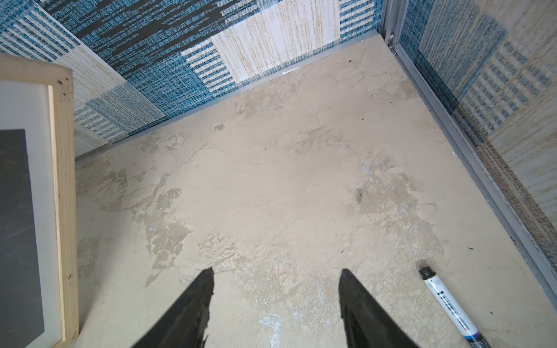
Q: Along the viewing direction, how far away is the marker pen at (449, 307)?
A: ~21.5 centimeters.
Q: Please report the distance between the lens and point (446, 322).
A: ~22.2 centimeters.
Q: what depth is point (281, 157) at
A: ~36.2 centimeters.
